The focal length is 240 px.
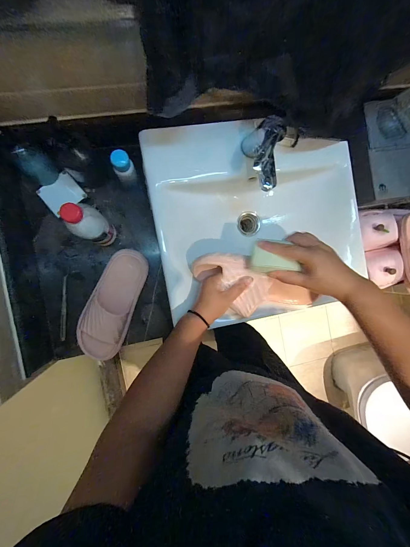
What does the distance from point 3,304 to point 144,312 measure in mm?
283

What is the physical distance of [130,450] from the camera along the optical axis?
28.8 cm

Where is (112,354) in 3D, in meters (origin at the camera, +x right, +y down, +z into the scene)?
(-0.216, 0.189, 0.562)

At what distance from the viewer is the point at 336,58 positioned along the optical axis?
45.9 centimetres

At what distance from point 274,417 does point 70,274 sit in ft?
1.776

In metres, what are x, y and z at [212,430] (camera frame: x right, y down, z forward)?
(0.009, 0.174, 0.266)

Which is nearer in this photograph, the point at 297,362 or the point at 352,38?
the point at 352,38

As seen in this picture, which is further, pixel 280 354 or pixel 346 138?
pixel 280 354

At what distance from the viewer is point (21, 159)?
498 millimetres

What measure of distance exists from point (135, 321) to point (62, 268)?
0.712ft

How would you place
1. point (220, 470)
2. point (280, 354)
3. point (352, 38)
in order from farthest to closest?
point (280, 354) → point (352, 38) → point (220, 470)

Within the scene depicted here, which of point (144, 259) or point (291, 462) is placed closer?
point (291, 462)

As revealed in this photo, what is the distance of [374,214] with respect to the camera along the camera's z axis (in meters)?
0.638

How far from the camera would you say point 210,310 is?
1.489 feet

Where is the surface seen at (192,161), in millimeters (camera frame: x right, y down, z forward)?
(-28, -242, 517)

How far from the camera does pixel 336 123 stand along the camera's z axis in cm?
52.5

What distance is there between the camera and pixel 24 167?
0.514 m

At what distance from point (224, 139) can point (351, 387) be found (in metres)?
1.246

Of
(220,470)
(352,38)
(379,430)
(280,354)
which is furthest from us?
(280,354)

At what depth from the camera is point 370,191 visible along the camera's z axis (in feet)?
1.851

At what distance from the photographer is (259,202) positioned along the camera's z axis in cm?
62.0

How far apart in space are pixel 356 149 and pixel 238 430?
2.041ft

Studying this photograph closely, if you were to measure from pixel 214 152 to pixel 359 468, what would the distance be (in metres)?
0.543
